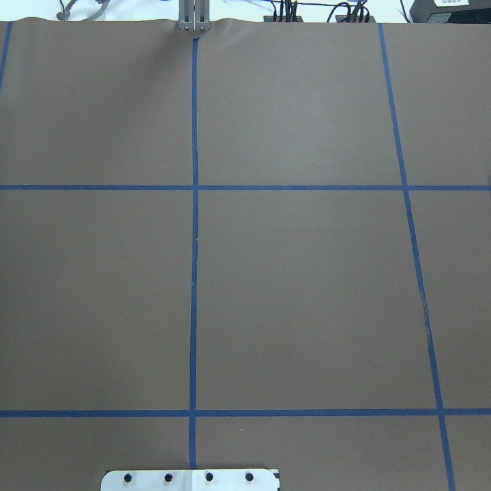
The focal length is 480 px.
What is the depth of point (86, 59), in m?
1.006
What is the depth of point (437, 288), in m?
0.836
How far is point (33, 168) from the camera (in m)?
0.910
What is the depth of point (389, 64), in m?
1.012
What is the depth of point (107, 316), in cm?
81.6
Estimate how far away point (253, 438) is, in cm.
74.7
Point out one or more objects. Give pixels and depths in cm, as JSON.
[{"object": "aluminium frame post", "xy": [194, 16], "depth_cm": 98.6}, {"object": "black power adapter box", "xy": [423, 11], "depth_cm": 114.1}]
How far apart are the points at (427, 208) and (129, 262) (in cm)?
56.1
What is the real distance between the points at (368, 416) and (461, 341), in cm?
20.7
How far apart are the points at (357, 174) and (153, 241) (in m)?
0.411
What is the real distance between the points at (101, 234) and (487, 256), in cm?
69.5
